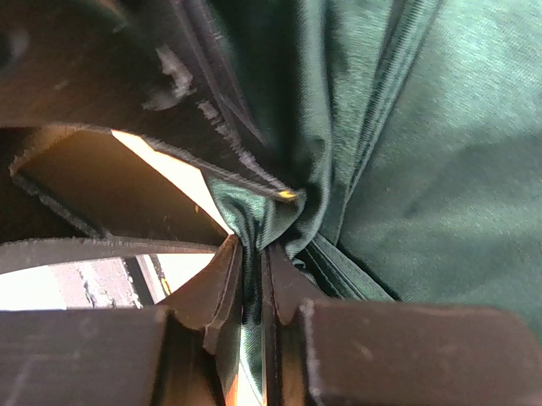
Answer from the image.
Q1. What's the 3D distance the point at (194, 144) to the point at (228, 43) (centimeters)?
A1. roughly 5.7 cm

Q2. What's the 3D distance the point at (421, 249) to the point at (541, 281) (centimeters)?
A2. roughly 3.3 cm

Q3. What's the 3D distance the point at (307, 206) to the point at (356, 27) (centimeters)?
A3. roughly 6.1 cm

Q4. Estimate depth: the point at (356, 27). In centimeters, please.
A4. roughly 11.2 cm

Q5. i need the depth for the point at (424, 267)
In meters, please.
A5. roughly 0.126 m

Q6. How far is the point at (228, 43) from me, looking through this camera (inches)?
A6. roughly 4.8 in

